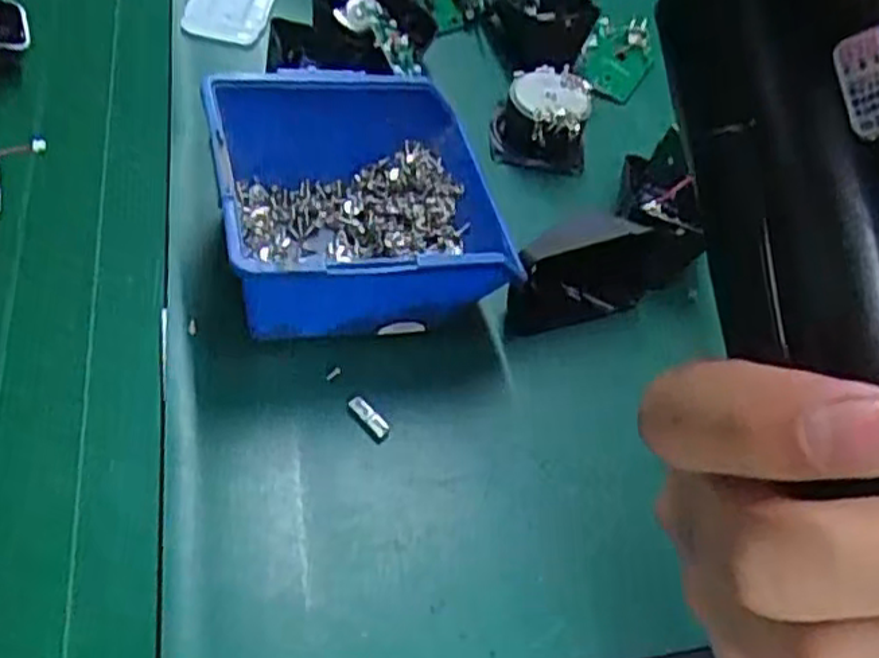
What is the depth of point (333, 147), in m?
0.327
